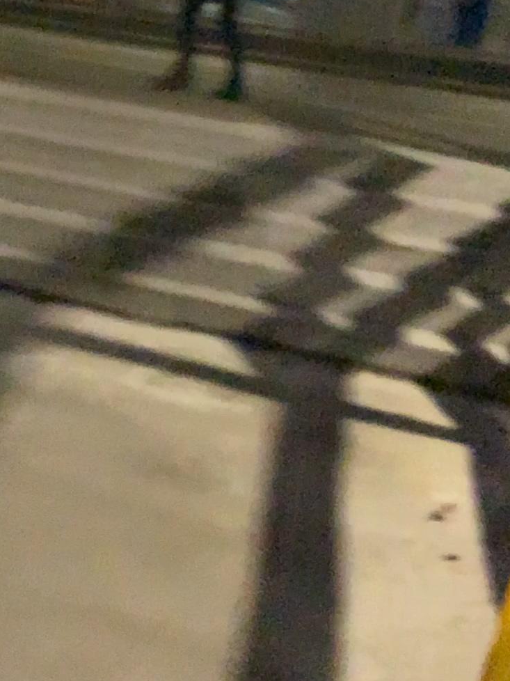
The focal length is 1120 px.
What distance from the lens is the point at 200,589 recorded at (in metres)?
2.95

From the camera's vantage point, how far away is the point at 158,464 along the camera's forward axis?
3.76 meters

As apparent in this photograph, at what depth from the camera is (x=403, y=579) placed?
318 centimetres

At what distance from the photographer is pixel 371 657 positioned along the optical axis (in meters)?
2.73

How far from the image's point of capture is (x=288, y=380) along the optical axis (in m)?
4.93

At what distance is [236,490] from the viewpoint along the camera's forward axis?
3.65 meters

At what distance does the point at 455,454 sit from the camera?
4254 mm
